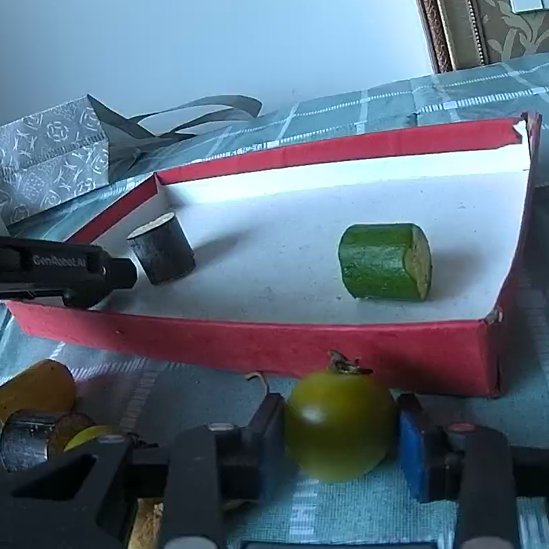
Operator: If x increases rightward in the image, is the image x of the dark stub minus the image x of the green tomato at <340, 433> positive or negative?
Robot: Negative
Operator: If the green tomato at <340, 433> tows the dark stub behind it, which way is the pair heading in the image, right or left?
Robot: Right
